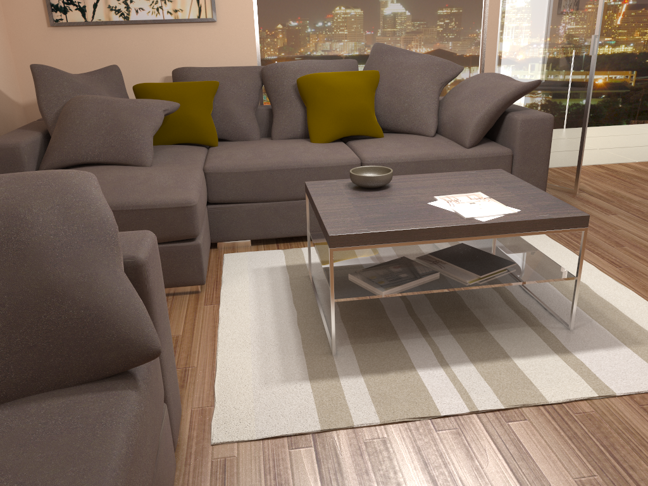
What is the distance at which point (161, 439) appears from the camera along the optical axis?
154 centimetres

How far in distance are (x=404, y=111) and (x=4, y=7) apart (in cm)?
312

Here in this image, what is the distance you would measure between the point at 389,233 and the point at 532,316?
3.08ft

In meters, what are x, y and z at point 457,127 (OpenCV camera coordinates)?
(0.90, -0.78, 3.79)

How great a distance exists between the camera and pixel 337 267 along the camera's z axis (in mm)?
2647

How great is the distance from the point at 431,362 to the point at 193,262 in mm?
1355

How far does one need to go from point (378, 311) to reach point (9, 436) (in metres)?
1.89

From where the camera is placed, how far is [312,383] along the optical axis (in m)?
2.23

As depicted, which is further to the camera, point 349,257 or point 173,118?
point 173,118

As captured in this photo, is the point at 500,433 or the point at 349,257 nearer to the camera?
the point at 500,433

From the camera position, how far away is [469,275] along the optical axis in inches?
98.0

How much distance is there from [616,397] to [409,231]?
0.99m

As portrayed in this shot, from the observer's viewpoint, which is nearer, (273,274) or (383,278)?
(383,278)

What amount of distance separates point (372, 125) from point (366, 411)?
2474 mm

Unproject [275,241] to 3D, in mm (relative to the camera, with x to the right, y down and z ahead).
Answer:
(-325, -11, 3765)

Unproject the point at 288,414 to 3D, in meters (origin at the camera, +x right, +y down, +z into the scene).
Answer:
(-0.13, 0.63, 2.05)

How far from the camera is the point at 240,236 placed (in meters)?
3.63

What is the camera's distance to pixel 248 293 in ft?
9.89

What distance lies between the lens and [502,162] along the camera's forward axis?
3.71 metres

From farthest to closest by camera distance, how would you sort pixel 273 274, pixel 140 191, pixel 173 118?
pixel 173 118
pixel 273 274
pixel 140 191

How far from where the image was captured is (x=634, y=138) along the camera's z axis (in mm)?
6622

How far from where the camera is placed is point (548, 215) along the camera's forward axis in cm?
237

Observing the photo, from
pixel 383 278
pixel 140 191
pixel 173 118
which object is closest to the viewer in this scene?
pixel 383 278
